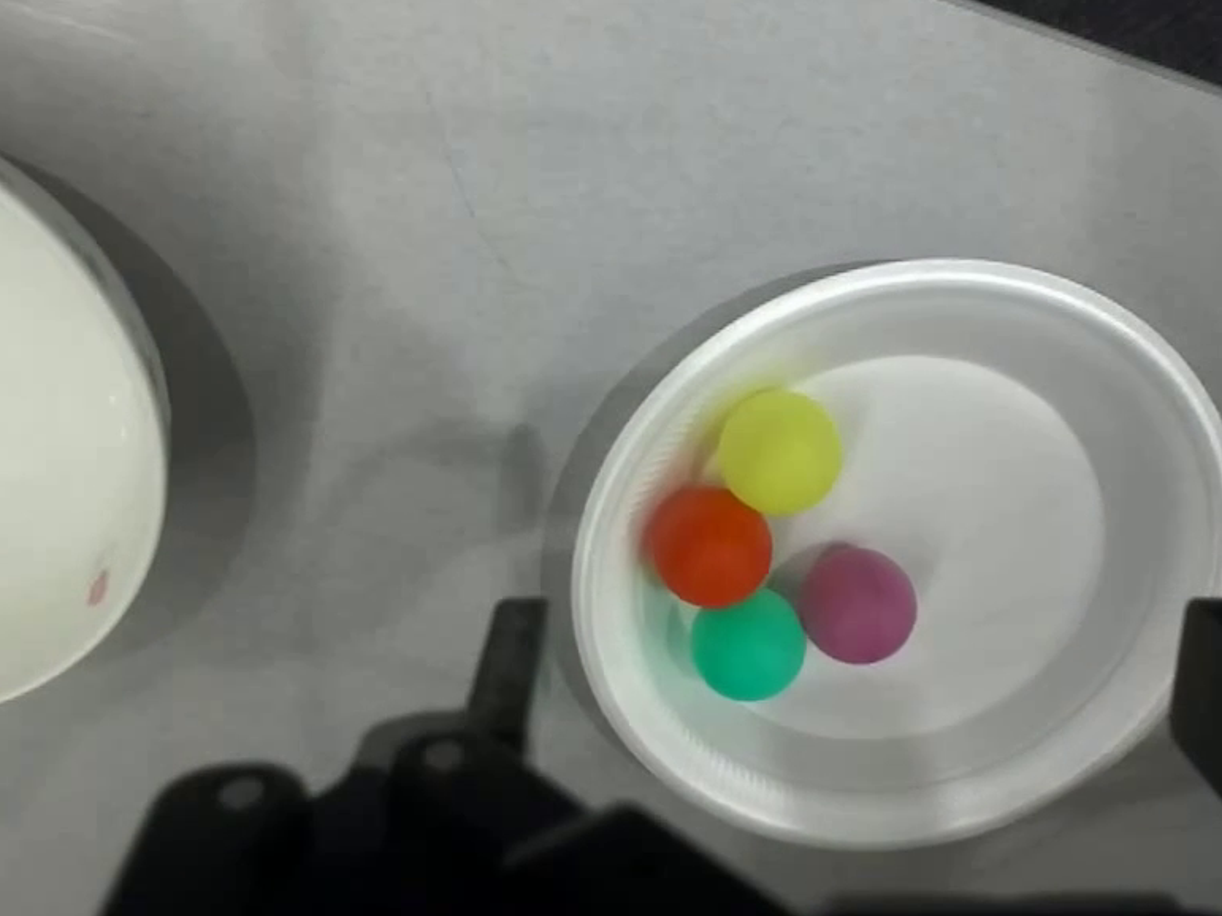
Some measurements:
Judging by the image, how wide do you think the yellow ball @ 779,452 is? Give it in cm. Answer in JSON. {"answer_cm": 4.2}
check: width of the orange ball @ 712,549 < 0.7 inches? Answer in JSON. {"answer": false}
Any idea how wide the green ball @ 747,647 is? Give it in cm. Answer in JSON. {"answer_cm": 3.8}
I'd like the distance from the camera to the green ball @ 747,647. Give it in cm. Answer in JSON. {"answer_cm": 38.7}
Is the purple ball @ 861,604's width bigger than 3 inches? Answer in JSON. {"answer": false}
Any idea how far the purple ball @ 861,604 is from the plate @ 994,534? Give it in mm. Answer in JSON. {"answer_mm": 64}
